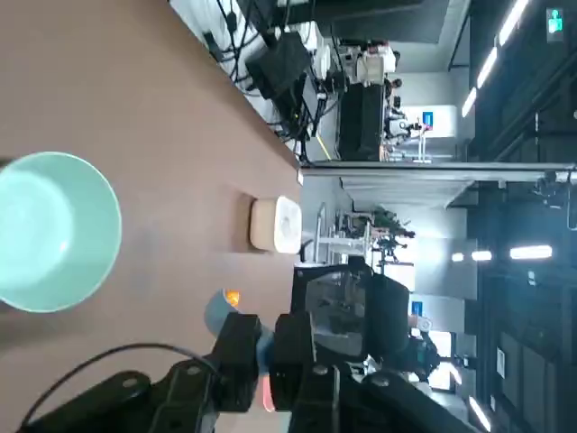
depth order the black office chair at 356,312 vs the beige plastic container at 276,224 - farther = The black office chair
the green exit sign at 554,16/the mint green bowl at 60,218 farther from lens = The green exit sign
